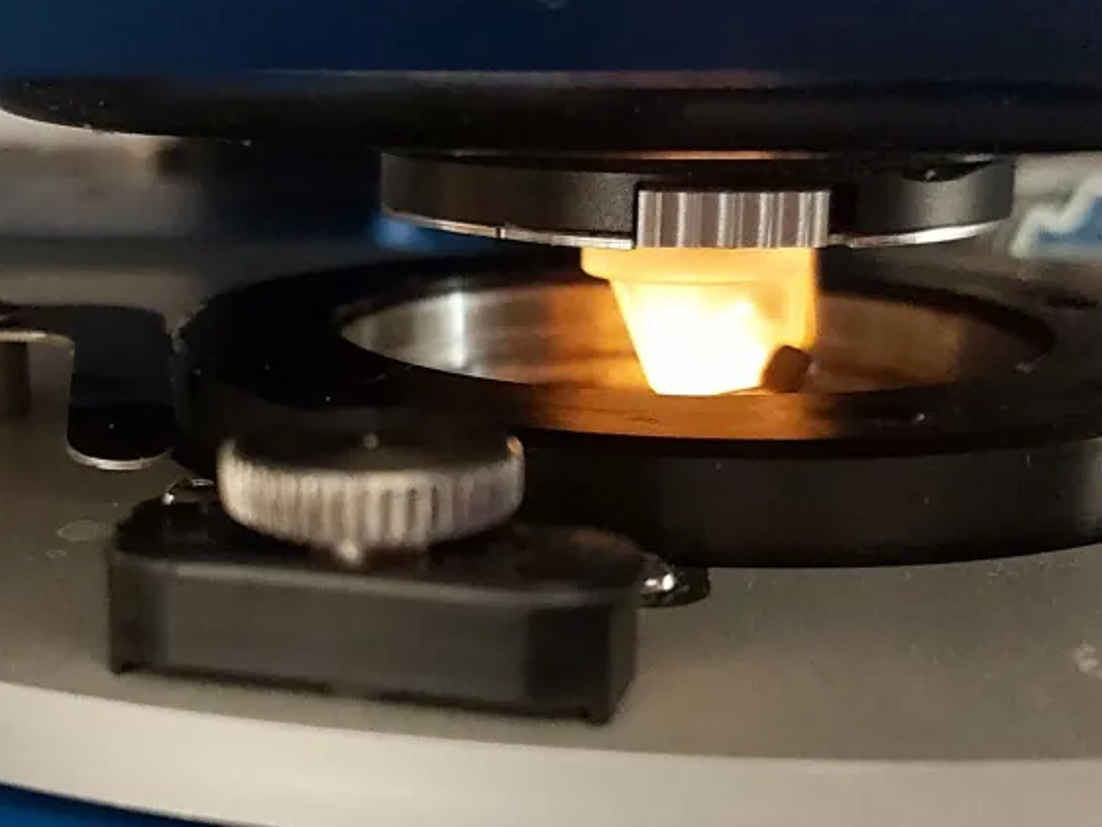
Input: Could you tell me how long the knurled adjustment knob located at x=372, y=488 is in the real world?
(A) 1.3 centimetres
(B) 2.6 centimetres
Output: (A) 1.3 centimetres
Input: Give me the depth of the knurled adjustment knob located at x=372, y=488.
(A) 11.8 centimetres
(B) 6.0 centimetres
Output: (A) 11.8 centimetres
